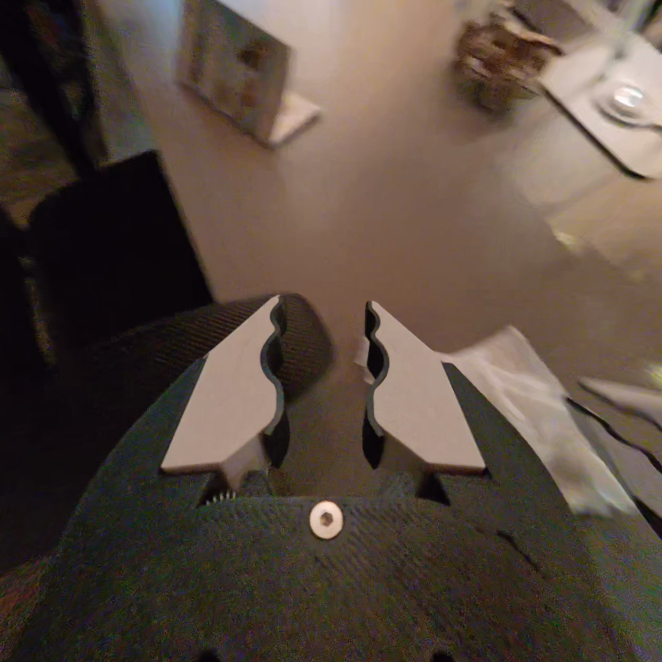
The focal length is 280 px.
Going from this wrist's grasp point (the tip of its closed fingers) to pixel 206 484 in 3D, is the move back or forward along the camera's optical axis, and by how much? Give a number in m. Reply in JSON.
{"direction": "back", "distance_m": 0.093}

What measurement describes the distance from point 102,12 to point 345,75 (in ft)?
1.129

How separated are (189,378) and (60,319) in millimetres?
504

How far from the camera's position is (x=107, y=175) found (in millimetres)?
485

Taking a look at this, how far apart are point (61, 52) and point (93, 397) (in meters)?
1.828

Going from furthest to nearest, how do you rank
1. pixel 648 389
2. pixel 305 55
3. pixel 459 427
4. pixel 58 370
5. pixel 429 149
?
1. pixel 305 55
2. pixel 429 149
3. pixel 648 389
4. pixel 58 370
5. pixel 459 427

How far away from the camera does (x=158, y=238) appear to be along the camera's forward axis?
451mm

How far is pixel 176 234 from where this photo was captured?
45.2cm

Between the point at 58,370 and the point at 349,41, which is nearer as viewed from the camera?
the point at 58,370

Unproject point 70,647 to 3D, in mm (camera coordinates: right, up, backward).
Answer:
(-35, -43, -38)

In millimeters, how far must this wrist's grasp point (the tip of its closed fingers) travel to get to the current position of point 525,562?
123

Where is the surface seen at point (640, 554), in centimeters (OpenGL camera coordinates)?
(24.5, -17.7, -22.0)

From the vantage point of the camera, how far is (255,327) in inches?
4.36

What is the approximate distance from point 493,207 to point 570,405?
0.233 m

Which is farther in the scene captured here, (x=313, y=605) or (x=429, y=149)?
(x=429, y=149)

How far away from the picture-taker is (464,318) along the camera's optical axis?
0.275m

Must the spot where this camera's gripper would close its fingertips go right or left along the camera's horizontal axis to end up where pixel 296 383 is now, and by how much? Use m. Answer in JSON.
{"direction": "left", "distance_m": 0.022}

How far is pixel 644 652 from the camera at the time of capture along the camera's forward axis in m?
0.201

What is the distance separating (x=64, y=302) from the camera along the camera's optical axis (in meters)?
0.431

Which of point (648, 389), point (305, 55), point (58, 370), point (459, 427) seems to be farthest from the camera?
point (305, 55)

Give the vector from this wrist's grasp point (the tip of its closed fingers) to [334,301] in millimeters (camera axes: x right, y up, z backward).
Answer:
(4, 14, -119)

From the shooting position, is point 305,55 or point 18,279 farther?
point 18,279

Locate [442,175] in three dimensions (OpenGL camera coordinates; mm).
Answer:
(133, 186, -332)

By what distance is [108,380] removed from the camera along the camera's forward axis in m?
0.165

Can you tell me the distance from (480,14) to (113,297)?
2.398ft

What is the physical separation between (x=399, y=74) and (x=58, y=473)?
54.8 centimetres

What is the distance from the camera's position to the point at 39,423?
0.159m
